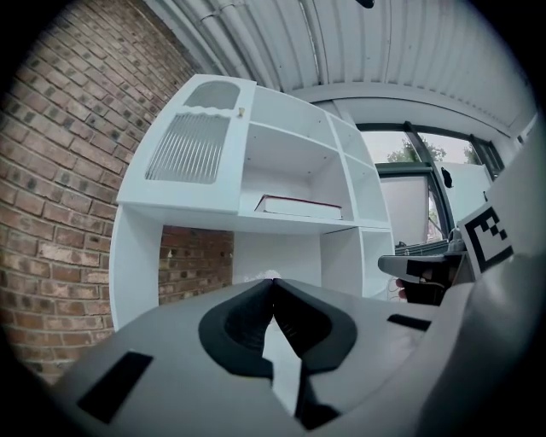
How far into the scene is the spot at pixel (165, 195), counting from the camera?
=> Approximately 23.5 cm.
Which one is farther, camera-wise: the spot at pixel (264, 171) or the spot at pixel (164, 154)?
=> My answer is the spot at pixel (264, 171).
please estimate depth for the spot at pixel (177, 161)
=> Depth: 26.9 cm.
